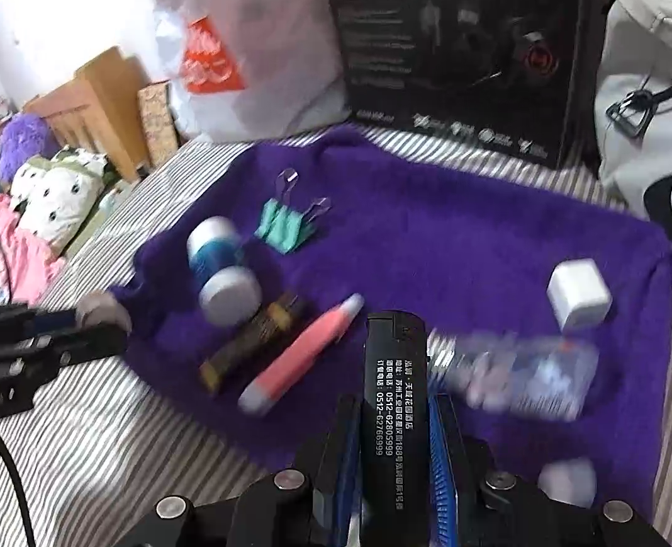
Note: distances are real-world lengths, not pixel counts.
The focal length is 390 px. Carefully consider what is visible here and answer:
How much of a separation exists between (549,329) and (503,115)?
0.606ft

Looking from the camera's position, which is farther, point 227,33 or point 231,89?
point 231,89

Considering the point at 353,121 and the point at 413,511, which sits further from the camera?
the point at 353,121

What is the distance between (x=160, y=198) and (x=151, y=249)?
0.16m

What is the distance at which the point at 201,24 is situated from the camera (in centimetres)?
26.6

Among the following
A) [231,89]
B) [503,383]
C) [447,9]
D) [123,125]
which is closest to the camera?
[503,383]

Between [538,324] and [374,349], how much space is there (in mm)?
123

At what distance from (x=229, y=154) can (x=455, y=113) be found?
24.7cm

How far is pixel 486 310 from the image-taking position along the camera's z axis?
8.22 inches

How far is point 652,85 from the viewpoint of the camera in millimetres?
172

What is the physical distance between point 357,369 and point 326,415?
31 millimetres

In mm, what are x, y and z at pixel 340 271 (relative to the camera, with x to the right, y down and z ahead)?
(3, -1, 254)

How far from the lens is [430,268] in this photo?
23.8 centimetres

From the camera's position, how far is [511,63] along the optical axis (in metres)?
0.24

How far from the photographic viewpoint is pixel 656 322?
0.15 m

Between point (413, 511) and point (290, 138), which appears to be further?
point (290, 138)

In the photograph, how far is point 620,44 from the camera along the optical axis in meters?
0.17

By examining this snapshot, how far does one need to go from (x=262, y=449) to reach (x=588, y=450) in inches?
6.53

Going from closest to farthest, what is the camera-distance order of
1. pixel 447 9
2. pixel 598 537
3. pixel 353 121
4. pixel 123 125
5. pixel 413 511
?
pixel 598 537, pixel 413 511, pixel 447 9, pixel 353 121, pixel 123 125

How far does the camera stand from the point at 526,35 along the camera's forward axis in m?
0.21

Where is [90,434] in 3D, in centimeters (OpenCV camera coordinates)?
(-18.6, 11.0, 22.5)

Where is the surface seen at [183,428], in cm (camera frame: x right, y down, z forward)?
(-9.8, 9.2, 21.3)

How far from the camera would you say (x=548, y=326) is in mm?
192
